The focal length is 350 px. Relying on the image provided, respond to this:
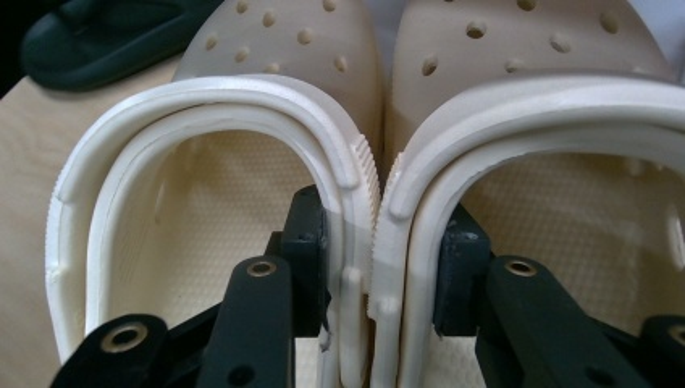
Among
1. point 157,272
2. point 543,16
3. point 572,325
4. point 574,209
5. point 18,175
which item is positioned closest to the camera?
point 572,325

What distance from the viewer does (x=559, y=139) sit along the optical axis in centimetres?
7.3

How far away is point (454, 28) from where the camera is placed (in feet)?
0.388

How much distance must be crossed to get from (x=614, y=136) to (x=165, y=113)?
105 mm

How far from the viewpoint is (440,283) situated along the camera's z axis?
0.081 m

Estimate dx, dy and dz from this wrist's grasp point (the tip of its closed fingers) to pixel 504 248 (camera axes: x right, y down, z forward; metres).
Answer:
(0.056, 0.013, 0.026)

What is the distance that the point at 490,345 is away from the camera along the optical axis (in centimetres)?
7.2

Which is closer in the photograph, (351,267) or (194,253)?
(351,267)

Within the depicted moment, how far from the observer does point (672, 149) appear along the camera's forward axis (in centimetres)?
7.1

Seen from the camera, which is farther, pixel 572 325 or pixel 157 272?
pixel 157 272

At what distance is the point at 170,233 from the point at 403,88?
12.7cm

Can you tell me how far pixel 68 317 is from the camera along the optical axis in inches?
4.32

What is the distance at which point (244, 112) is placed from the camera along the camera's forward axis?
0.090 metres

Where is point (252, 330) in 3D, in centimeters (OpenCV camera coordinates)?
(-1.4, 2.2, 5.7)

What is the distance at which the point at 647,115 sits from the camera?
0.065m

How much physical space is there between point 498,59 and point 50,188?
0.313 meters

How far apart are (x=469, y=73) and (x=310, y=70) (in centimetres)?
5.3

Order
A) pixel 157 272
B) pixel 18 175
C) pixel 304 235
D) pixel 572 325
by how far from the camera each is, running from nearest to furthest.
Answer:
1. pixel 572 325
2. pixel 304 235
3. pixel 157 272
4. pixel 18 175

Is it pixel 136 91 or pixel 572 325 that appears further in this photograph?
pixel 136 91

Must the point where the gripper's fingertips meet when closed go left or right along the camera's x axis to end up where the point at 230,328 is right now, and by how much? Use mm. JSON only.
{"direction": "left", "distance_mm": 27}

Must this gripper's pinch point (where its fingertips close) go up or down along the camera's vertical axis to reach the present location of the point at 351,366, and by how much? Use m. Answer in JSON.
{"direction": "down", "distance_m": 0.038}

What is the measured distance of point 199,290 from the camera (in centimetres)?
16.9

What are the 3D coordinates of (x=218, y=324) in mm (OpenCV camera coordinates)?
(-20, 21, 58)

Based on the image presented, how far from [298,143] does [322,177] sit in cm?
1.1

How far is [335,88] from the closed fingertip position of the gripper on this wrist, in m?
0.049

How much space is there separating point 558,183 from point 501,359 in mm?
89

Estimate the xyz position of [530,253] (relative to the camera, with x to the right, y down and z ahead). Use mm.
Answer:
(73, 22, 134)
